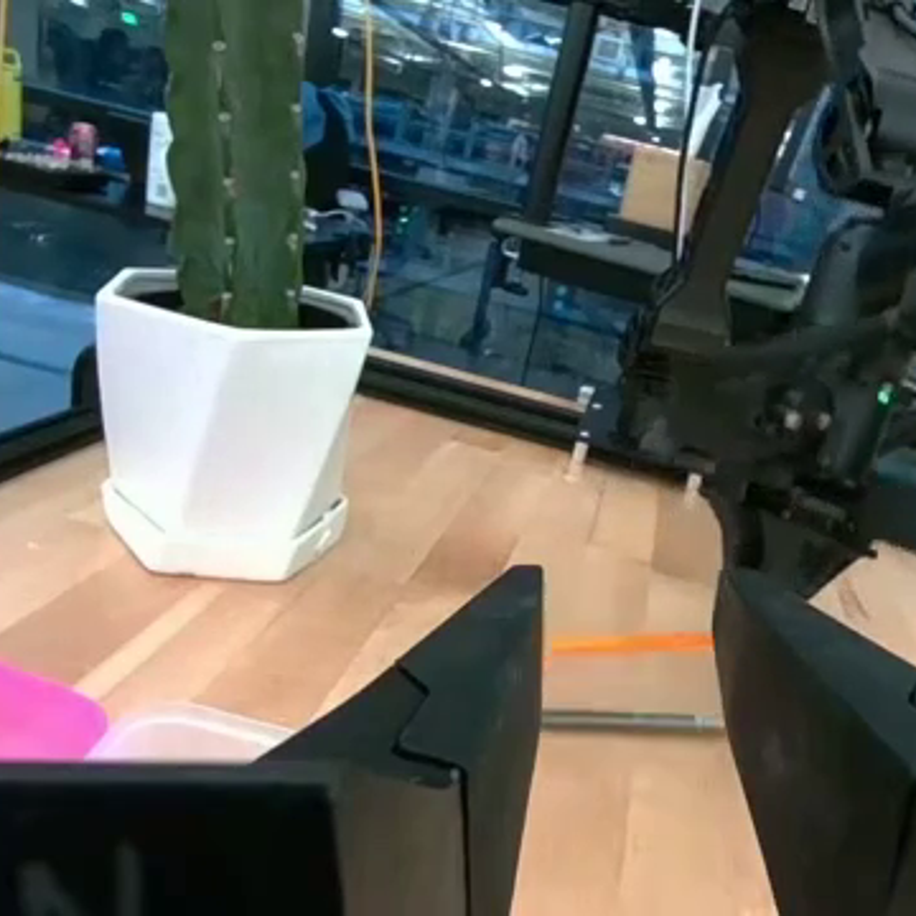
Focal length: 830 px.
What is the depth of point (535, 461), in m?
0.721
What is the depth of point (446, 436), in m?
0.730
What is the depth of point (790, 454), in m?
0.364
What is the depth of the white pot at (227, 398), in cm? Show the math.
Physical size ≈ 12.0 cm
Opposite edges: (103, 413), (343, 443)
Apparent size = √((343 - 103)² + (443 - 413)²) = 242 px
Depth = focal length × physical size / apparent size = 830 × 12.0 / 242 = 41.2 cm
